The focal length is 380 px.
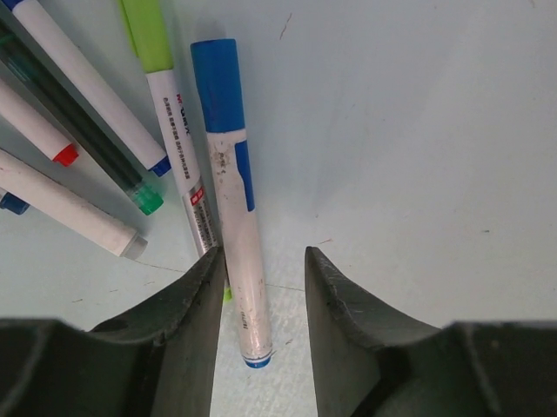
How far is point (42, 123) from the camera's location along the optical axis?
13.5 centimetres

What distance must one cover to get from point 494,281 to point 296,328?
0.330 feet

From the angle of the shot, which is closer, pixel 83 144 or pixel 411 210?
pixel 83 144

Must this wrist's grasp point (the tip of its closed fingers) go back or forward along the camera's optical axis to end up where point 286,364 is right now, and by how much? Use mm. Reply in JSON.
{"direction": "forward", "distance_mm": 47}

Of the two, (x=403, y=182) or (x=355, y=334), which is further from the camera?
(x=403, y=182)

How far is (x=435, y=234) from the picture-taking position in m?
0.173

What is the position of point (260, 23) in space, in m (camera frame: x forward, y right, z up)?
(0.135, -0.007, 0.067)

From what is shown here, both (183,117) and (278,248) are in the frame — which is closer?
(183,117)

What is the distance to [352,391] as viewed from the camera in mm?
67

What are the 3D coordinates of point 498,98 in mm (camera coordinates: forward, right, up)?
(151, 88, 44)

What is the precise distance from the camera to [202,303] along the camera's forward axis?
9.3 cm

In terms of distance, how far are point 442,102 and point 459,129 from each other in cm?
1.4

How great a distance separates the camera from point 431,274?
18.1 centimetres

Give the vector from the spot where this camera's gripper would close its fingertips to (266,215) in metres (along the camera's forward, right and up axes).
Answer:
(0.014, 0.000, 0.015)

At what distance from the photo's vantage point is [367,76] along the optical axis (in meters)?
0.144

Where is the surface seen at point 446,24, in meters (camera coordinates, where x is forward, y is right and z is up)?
(0.139, 0.063, 0.068)

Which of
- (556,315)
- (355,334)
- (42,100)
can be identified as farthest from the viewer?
(556,315)

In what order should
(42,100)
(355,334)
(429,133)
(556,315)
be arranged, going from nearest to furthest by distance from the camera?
1. (355,334)
2. (42,100)
3. (429,133)
4. (556,315)

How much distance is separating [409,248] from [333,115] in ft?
0.237

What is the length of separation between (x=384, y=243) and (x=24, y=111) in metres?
0.155

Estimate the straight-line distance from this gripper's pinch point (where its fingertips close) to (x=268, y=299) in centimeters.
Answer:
4.0

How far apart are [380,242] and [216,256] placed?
82 mm

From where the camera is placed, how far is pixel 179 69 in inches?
5.45

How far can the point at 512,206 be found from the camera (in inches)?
6.69

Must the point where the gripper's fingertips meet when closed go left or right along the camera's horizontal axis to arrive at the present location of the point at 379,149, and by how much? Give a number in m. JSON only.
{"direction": "right", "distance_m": 0.047}

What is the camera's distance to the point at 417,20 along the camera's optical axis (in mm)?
138

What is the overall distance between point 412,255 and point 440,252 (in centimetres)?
1.3
